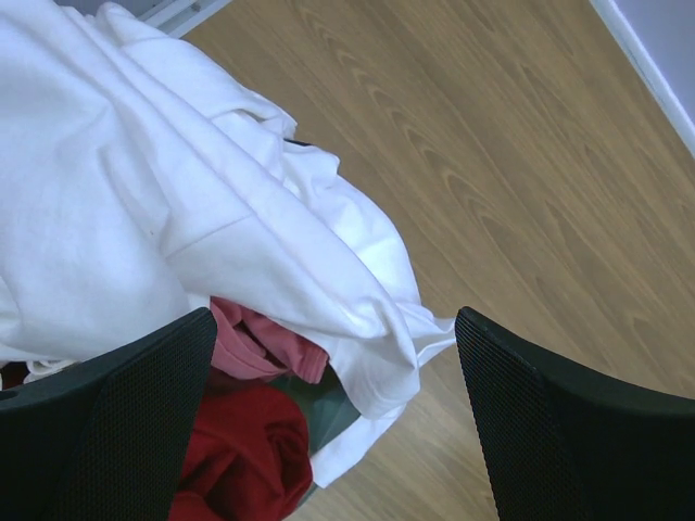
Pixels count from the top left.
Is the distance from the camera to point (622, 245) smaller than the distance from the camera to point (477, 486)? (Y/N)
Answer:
N.
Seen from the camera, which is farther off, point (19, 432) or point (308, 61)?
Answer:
Point (308, 61).
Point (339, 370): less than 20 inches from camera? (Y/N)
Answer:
Y.
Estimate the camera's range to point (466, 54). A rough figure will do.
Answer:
18 inches.
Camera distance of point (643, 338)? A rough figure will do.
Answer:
20 inches.
